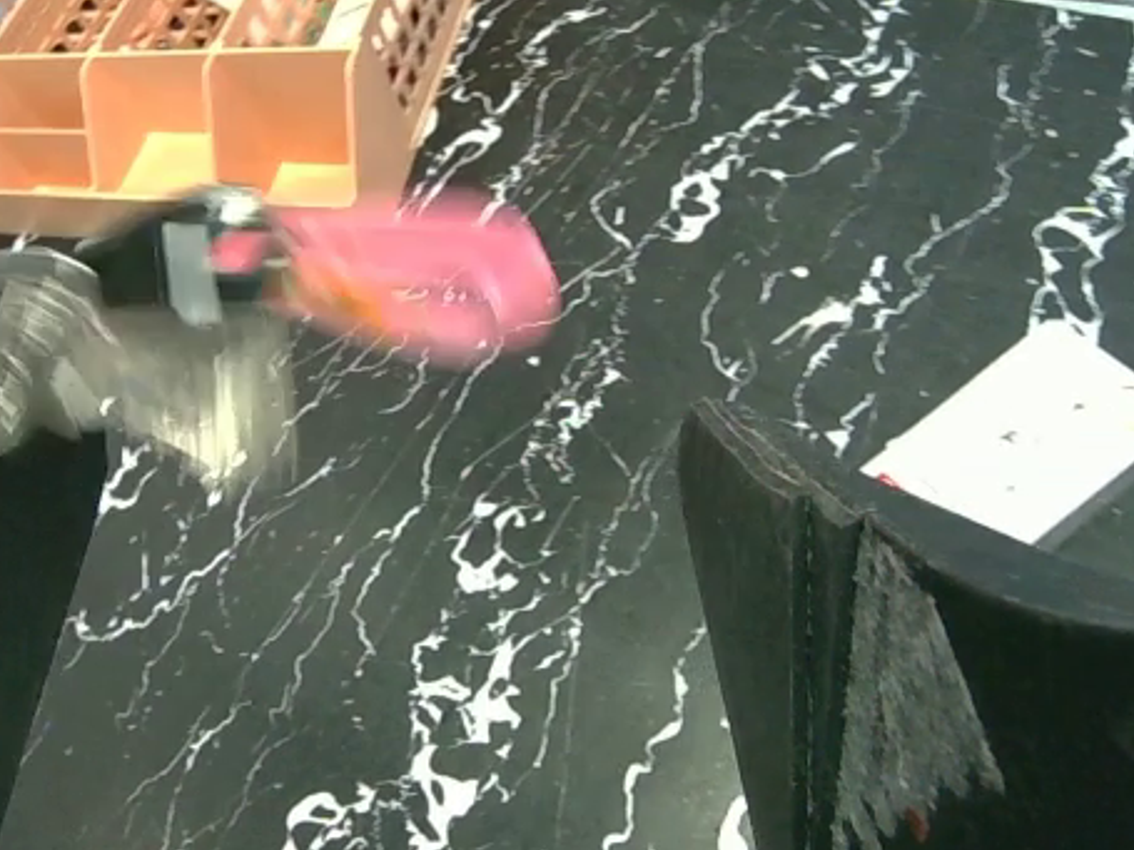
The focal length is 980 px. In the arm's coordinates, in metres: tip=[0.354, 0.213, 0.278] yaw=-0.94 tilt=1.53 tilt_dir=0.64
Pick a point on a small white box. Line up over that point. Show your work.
Small white box: pixel (1020, 457)
Going straight down, the gripper lands at: (623, 772)
Gap right in the picture: about 0.153 m
Gap up in the picture: about 0.081 m
Picture right, in the arm's axes = (cos(yaw), sin(yaw)) = (cos(-0.94), sin(-0.94)) = (0.590, -0.808)
Picture up, in the arm's axes = (-sin(yaw), cos(yaw)) = (0.808, 0.590)
Move = gap right * picture right + gap up * picture up = 0.153 * (0.590, -0.808) + 0.081 * (0.808, 0.590) = (0.156, -0.076) m
New position = tip + move = (0.354, 0.213) + (0.156, -0.076) = (0.510, 0.137) m
Length of the move = sqrt(0.156^2 + (-0.076)^2) = 0.174 m
Lined up before the move (within 0.02 m)? 0.174 >= 0.02, so no
